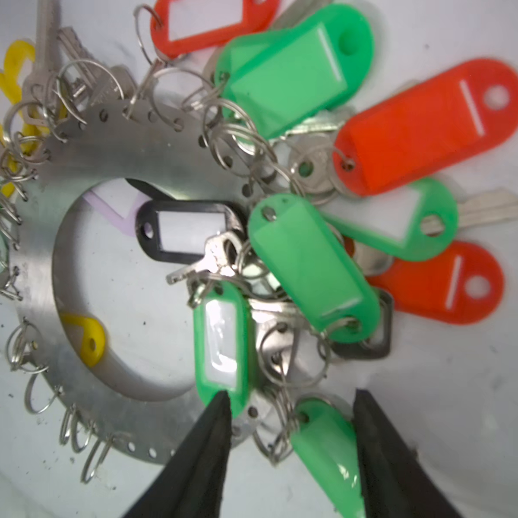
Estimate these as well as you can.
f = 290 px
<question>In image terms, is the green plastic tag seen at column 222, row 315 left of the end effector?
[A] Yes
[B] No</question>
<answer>A</answer>
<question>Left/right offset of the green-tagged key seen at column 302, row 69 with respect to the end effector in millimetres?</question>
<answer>Right by 5 millimetres</answer>
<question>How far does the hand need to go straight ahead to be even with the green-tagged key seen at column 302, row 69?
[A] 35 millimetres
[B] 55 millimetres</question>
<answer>A</answer>
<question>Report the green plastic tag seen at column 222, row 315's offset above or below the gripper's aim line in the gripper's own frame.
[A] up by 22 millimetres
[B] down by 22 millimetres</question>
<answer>A</answer>
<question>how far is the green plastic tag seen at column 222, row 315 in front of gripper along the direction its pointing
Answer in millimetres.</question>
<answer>17 millimetres</answer>
